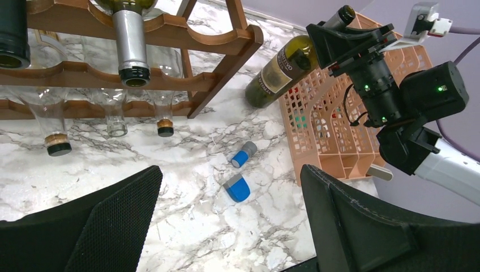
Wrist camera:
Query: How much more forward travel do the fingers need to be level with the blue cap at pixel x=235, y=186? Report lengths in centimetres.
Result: 17.5 cm
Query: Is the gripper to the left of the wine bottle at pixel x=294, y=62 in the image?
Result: yes
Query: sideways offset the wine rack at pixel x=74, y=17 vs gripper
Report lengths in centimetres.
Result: left 14.8 cm
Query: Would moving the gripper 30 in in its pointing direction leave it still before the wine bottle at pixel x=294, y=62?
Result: no
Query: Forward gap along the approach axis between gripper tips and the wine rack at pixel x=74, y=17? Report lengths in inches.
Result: 6.0 in
